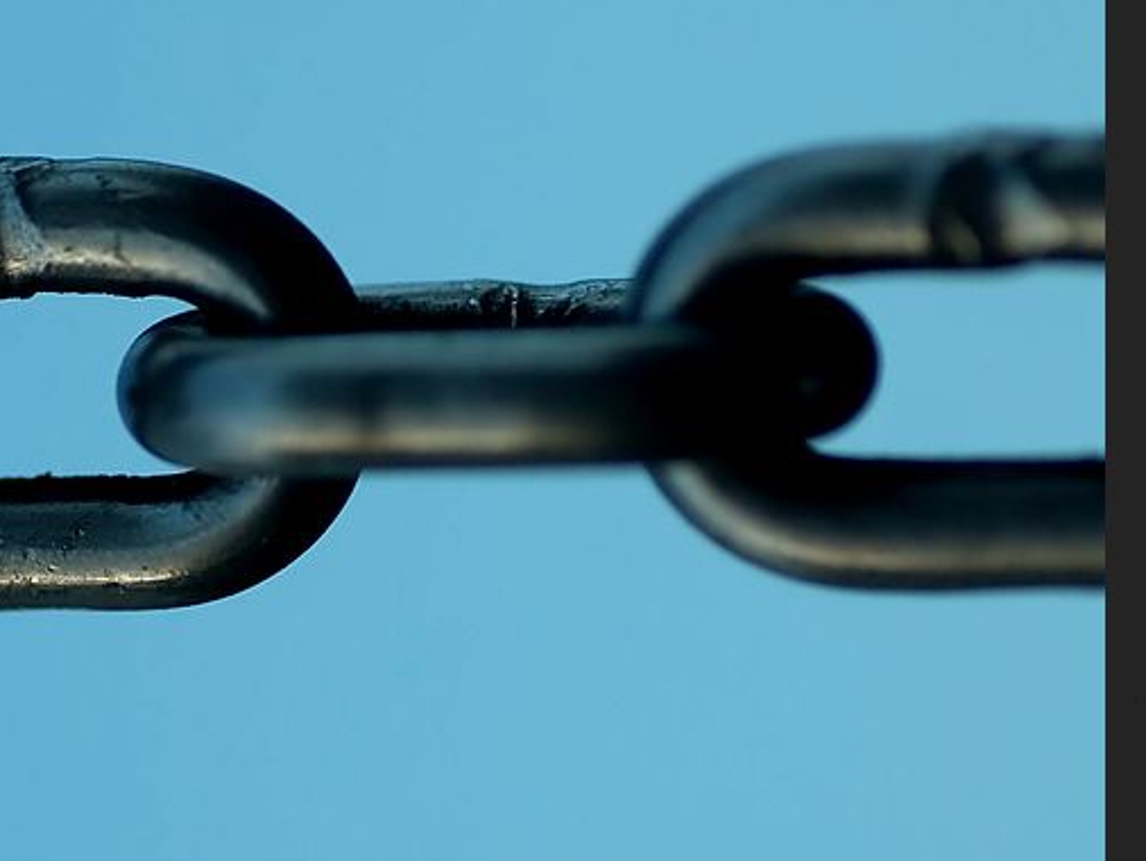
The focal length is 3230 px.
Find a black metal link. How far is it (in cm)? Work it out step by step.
Position in the image: (494, 384)
Opposite edges: (121, 397), (875, 363)
Apparent span = sqrt((875 - 121)^2 + (397 - 363)^2) = 755 px
True span ≈ 4.2 cm
Distance = focal length * true span / apparent span = 3230 * 4.2 / 755 = 18.0 cm
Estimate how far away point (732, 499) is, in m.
0.183
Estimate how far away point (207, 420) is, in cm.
18.4
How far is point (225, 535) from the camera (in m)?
0.193
